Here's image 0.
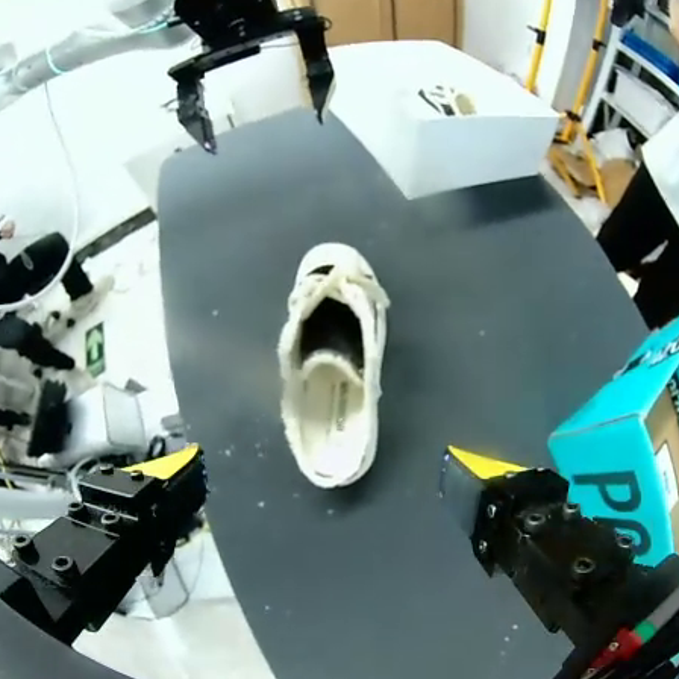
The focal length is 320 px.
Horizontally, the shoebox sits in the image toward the right.
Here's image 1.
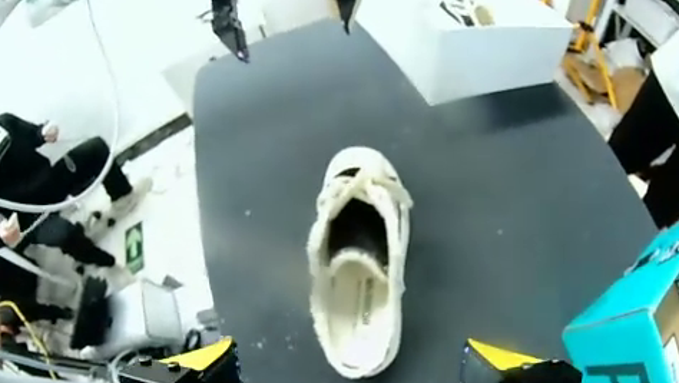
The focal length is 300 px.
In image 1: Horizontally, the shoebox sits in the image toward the right.
